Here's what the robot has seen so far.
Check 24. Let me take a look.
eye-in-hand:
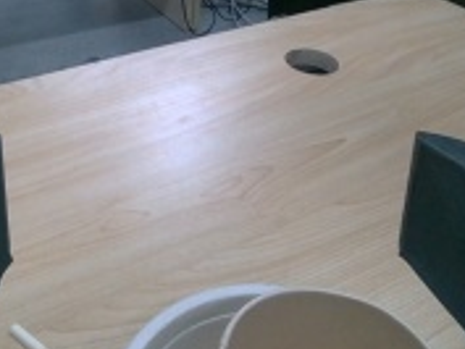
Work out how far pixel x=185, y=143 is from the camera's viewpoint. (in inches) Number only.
16.7

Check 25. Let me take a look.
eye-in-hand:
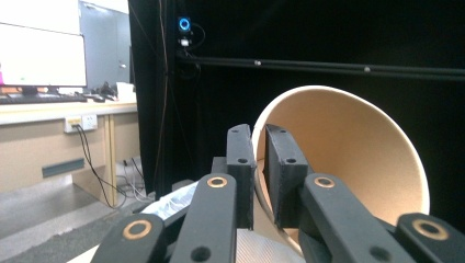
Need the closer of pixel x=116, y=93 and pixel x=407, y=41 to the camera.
pixel x=407, y=41

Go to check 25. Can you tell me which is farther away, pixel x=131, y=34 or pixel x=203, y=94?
pixel x=203, y=94

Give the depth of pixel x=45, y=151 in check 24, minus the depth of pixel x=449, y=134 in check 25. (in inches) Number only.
-17.2

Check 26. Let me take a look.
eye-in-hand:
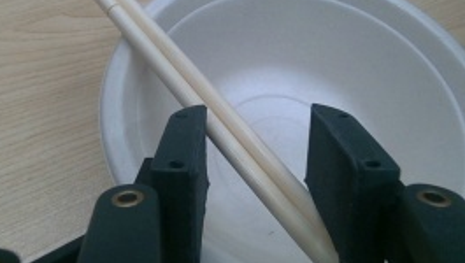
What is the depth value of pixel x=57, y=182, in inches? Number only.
5.9

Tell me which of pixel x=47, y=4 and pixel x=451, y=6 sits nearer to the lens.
pixel x=47, y=4

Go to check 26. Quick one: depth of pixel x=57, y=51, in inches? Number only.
7.0

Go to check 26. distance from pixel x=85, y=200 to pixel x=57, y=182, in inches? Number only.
0.5

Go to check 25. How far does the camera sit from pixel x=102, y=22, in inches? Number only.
165.2

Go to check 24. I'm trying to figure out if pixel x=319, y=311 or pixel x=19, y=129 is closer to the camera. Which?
pixel x=319, y=311

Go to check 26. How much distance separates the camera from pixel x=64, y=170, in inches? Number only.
6.0

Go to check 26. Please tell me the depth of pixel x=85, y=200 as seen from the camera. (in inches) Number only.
5.8

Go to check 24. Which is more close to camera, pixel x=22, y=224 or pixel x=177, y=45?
pixel x=22, y=224

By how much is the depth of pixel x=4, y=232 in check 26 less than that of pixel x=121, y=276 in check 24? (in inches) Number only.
7.3

